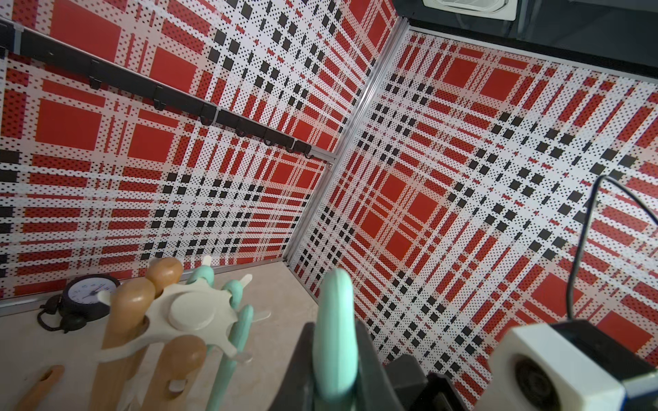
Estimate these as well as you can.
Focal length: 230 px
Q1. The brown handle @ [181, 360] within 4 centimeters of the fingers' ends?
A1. No.

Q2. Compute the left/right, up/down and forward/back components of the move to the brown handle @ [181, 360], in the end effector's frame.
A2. Left 7.8 centimeters, down 3.4 centimeters, forward 1.0 centimeters.

